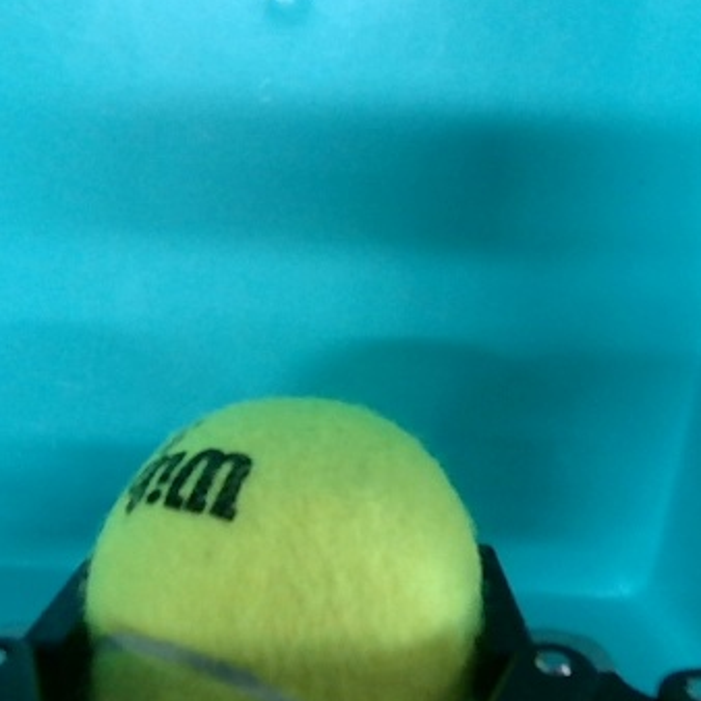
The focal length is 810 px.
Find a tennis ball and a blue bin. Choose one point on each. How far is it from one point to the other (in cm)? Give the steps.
Tennis ball: pixel (287, 575), depth ≈ 10.7 cm
Blue bin: pixel (563, 129), depth ≈ 18.5 cm
Offset across the image ≈ 9.4 cm
Depth offset = 18.5 - 10.7 = 7.8 cm
Straight-line distance = √(offset across the image² + depth offset²) = √(9.4² + 7.8²) = 12.2 cm
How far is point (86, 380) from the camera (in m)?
0.199
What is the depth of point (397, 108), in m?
0.182
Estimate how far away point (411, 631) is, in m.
0.109
